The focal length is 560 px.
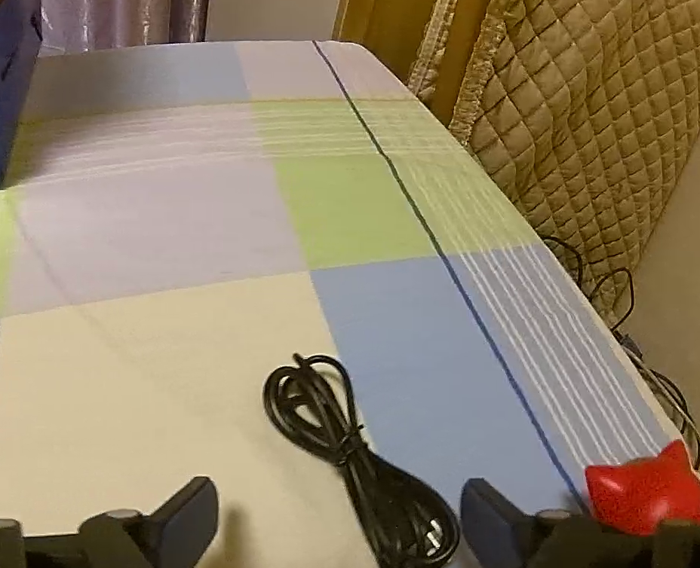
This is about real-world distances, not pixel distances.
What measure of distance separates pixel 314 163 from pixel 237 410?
176mm

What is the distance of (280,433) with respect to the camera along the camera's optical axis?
20.3 cm

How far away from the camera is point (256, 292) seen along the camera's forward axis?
25.1cm

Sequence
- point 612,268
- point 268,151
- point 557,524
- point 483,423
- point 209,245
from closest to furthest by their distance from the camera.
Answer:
point 557,524 < point 483,423 < point 209,245 < point 268,151 < point 612,268

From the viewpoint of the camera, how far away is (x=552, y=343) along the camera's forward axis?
0.885ft

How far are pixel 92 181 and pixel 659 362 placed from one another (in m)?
0.779

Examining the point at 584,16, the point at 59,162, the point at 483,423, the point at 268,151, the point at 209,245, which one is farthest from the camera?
the point at 584,16

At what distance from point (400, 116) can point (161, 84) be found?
0.175 metres

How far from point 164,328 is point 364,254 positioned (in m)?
0.108

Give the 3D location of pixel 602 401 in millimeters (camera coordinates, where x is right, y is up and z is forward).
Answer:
(122, -54, 249)

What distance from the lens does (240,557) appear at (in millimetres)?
167

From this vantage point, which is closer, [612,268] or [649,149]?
[649,149]

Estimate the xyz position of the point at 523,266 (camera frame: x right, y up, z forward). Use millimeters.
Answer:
(97, 11, 307)

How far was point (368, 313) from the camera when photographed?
256 millimetres

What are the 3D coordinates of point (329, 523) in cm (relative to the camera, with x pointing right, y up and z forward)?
(-0.7, -8.2, 18.2)

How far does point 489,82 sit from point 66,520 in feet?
1.581

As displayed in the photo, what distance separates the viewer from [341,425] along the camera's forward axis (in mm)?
195

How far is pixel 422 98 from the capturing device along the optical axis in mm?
521

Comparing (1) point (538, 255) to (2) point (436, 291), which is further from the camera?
(1) point (538, 255)

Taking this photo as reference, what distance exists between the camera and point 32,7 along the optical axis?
0.334 m

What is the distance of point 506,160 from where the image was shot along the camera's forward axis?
0.535m

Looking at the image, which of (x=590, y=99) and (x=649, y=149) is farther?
(x=649, y=149)

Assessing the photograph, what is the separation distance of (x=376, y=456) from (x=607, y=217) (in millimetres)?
603
